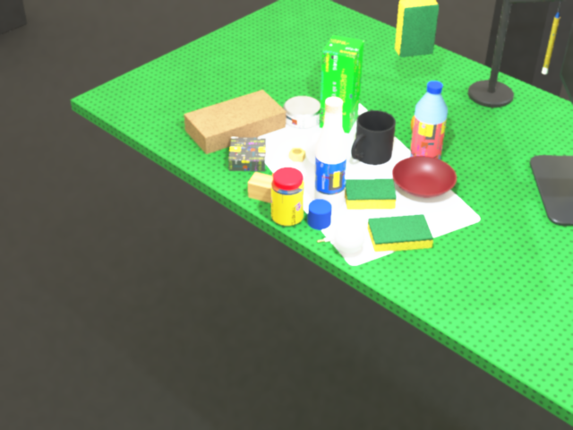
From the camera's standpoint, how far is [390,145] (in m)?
1.816

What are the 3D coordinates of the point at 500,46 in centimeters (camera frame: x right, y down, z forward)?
(47.0, -37.1, 194.6)

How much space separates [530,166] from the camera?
182.9 cm

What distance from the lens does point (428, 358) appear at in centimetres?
249.3

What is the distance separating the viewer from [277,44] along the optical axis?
7.264 ft

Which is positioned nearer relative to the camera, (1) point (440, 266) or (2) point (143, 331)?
(1) point (440, 266)

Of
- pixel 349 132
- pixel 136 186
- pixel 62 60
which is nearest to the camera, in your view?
pixel 349 132

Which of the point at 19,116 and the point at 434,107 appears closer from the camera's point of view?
the point at 434,107

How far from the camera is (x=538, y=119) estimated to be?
6.455 ft

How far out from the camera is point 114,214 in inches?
116.61

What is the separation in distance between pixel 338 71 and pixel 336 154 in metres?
0.272

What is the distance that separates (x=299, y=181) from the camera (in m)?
1.621

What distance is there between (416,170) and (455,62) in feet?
1.553

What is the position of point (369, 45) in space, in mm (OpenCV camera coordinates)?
(207, -425, 2215)

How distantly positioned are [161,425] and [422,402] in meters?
0.694

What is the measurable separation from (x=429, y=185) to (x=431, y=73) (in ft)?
1.454

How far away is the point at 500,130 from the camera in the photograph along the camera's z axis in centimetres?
193.4

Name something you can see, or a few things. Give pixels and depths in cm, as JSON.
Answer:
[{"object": "bowl", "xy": [423, 176], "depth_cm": 179.8}, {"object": "mug", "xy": [373, 141], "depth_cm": 179.2}]
